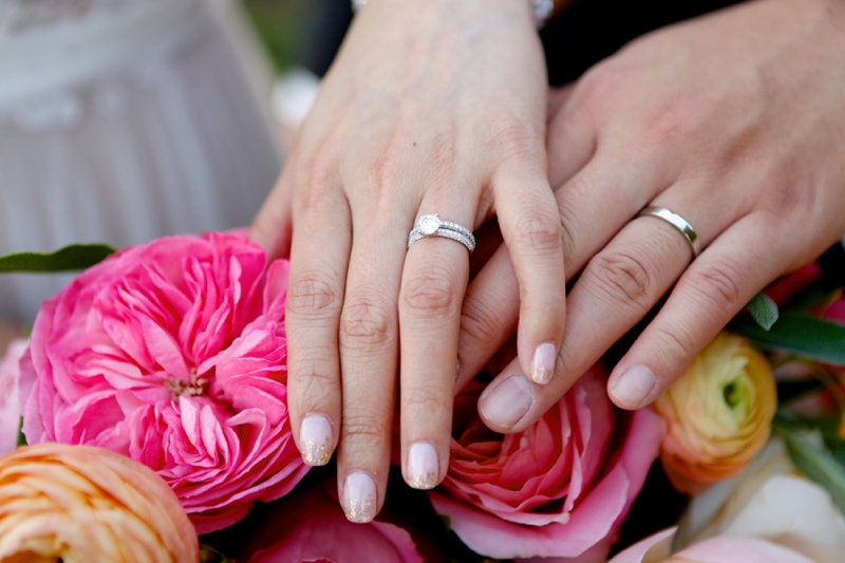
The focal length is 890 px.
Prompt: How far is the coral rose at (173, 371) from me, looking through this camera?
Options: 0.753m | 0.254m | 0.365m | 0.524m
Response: 0.254m

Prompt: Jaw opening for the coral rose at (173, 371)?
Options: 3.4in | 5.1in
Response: 3.4in

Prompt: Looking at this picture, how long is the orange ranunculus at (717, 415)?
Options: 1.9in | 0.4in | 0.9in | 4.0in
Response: 1.9in

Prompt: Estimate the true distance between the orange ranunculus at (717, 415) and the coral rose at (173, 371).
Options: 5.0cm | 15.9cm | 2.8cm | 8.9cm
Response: 15.9cm

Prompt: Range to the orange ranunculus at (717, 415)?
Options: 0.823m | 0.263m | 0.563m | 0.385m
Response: 0.263m

